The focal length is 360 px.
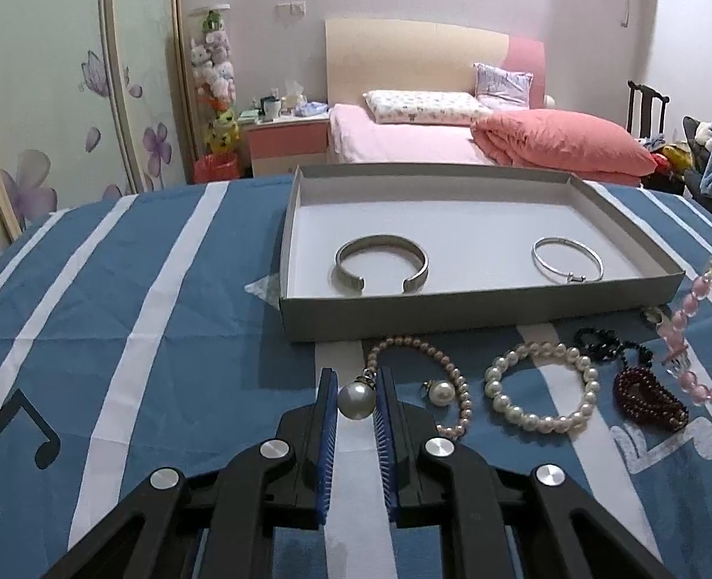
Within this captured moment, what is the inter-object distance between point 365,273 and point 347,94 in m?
2.046

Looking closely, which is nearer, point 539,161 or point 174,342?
point 174,342

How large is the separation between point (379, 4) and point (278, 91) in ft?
2.739

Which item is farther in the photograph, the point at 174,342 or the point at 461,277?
the point at 461,277

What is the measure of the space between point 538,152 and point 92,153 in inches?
62.62

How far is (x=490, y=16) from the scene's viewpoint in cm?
173.9

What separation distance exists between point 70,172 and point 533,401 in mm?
1312

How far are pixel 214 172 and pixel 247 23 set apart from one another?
960 mm

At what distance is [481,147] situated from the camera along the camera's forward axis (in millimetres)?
1438

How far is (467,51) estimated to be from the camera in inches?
72.16

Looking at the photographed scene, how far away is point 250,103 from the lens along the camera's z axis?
1952 mm

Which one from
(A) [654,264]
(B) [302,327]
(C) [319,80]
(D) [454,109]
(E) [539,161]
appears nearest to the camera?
(B) [302,327]

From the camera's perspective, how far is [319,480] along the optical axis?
0.068 meters

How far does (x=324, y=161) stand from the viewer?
1924mm

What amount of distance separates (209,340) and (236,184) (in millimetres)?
252

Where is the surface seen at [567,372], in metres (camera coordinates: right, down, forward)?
(0.129, 0.050, 0.189)

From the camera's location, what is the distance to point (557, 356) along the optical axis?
19.7 cm

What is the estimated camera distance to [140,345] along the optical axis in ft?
0.676

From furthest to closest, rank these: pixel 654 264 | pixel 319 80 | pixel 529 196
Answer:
pixel 319 80 > pixel 529 196 > pixel 654 264

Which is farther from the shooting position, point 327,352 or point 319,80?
point 319,80

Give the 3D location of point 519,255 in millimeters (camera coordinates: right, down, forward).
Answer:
(139, -29, 285)

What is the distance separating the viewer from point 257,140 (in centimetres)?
181.0

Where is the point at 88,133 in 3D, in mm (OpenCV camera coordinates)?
(-956, -557, 937)
